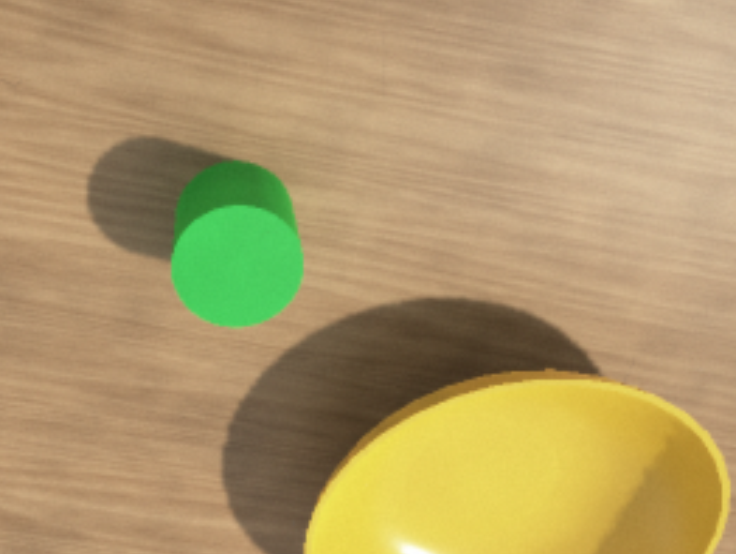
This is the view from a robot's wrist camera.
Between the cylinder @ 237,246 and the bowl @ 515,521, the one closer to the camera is the cylinder.
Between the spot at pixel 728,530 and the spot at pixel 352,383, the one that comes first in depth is the spot at pixel 352,383.
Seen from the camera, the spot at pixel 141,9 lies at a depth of 28.4 cm.
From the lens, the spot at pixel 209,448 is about 37.2 cm away.
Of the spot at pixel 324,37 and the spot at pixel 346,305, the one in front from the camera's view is the spot at pixel 324,37.
